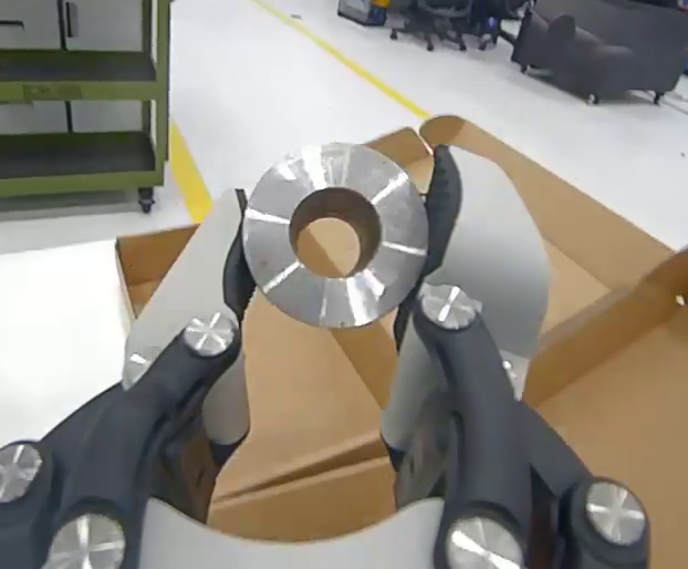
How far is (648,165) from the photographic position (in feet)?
8.962

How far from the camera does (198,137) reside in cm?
208.7

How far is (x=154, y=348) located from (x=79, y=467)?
23mm

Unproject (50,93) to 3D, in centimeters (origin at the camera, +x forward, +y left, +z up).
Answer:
(135.6, 82.6, 52.1)

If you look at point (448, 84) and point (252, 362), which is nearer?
point (252, 362)

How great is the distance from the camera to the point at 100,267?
626 millimetres

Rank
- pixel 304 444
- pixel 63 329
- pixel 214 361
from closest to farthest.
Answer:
pixel 214 361, pixel 304 444, pixel 63 329

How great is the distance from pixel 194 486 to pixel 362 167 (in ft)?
0.225

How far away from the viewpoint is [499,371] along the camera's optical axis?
8.4 centimetres

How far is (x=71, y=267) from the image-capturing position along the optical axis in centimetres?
61.9

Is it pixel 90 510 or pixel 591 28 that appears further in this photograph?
pixel 591 28

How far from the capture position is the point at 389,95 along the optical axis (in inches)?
110.98

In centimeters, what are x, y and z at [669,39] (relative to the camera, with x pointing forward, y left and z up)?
(300.4, -195.2, 144.1)

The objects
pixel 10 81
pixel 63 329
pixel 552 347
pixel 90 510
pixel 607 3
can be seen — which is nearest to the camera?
pixel 90 510

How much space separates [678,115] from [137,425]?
423.8cm

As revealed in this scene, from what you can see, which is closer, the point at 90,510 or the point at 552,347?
the point at 90,510

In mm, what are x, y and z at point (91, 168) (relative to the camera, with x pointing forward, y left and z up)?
(1575, 799, 352)

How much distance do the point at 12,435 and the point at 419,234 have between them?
480mm

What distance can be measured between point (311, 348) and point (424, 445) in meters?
0.490

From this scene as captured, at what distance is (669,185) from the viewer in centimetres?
258.5

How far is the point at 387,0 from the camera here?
3.777 meters

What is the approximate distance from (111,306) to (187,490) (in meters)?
0.554

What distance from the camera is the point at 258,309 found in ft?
1.989
